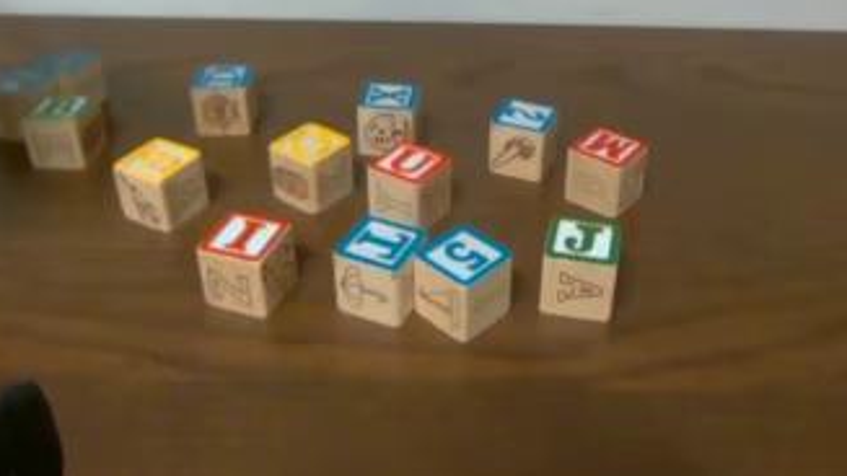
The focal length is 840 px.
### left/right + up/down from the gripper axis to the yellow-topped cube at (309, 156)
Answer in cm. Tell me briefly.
Shift 7.6 cm to the left and 10.0 cm down.

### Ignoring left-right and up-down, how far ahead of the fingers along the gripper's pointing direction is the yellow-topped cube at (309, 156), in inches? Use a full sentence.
For the fingertips to be even with the yellow-topped cube at (309, 156), the arm must advance 11.4 in.

